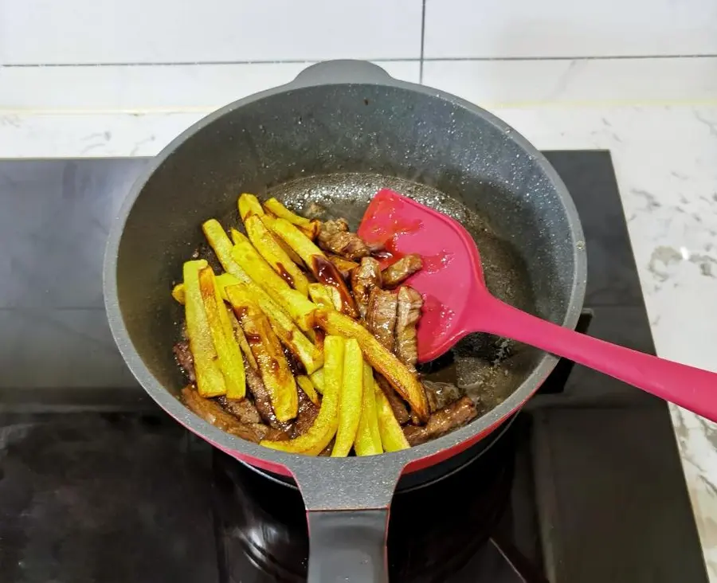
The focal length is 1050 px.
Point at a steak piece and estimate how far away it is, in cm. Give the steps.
Pixel: (225, 418)
Endpoints: (182, 396), (280, 438)
Size in the image = √((280 − 182)² + (438 − 396)²) = 107 px
Actual size ≈ 5.3 cm
Distance from the camera = focal length × actual size / size in the image = 1050 × 5.3 / 107 = 52.0 cm
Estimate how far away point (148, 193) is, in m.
0.550
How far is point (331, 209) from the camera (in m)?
0.636
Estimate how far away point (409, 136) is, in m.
0.609
